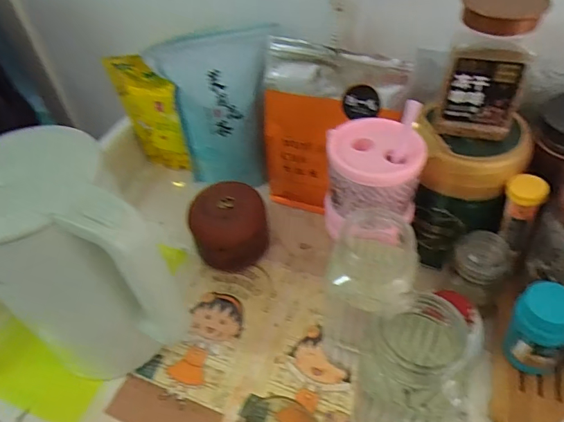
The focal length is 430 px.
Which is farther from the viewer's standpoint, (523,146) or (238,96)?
(238,96)

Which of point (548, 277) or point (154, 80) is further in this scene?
point (154, 80)

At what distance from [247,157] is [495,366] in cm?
41.3

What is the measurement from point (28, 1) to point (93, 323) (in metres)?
0.57

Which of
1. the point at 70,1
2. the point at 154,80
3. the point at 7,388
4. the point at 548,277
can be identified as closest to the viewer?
the point at 548,277

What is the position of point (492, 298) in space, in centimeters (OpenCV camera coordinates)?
(24.6, 10.3, 50.7)

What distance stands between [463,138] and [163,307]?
0.35 meters

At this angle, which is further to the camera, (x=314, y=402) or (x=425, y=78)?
(x=425, y=78)

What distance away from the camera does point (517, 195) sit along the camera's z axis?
1.407 ft

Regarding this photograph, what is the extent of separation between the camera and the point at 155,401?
476 mm

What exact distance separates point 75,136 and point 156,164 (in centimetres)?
35.9

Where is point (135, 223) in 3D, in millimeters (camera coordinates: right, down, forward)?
(-113, 9, 335)

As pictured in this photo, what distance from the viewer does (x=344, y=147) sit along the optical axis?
1.318 feet

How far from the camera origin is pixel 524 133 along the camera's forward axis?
1.494 feet

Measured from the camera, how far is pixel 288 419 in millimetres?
445

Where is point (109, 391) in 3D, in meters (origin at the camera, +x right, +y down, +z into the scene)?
(-0.193, 0.203, 0.484)

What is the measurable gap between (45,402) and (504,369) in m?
0.51

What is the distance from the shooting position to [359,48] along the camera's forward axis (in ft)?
1.81

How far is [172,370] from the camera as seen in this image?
497 mm

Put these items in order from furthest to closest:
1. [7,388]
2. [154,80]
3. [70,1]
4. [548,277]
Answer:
[70,1] > [154,80] > [7,388] > [548,277]

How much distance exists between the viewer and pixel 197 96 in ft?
1.83

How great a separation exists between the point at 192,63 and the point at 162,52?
3.8 centimetres

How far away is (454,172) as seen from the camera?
458mm
